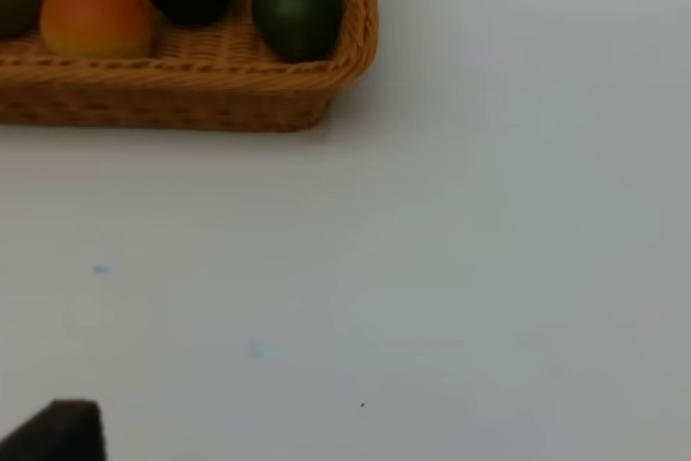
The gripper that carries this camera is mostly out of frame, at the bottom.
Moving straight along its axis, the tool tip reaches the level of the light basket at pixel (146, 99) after 0.406 m.
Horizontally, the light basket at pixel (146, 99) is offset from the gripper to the left.
